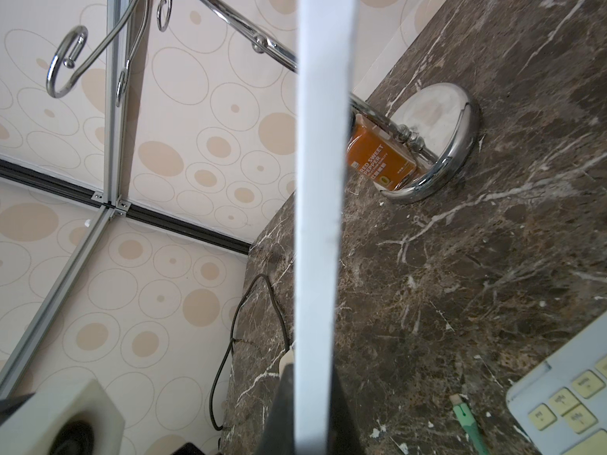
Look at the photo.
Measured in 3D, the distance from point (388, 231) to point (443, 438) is 20cm.
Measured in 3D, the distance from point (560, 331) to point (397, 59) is 46cm.
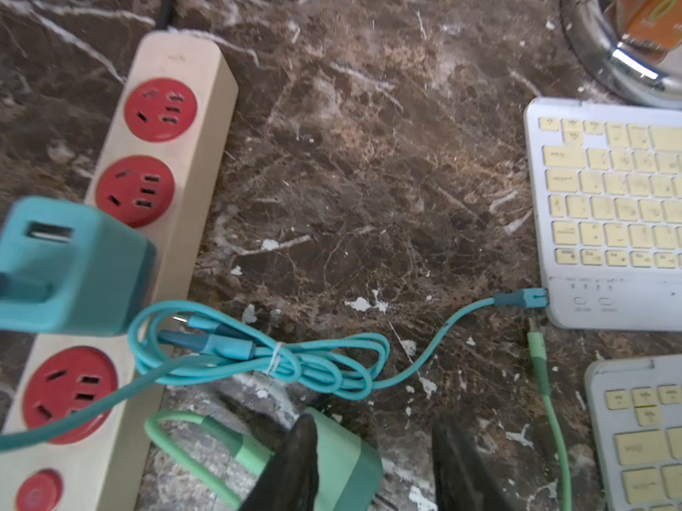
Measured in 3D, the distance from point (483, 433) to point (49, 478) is 20cm.
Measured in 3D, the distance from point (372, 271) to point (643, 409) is 17cm.
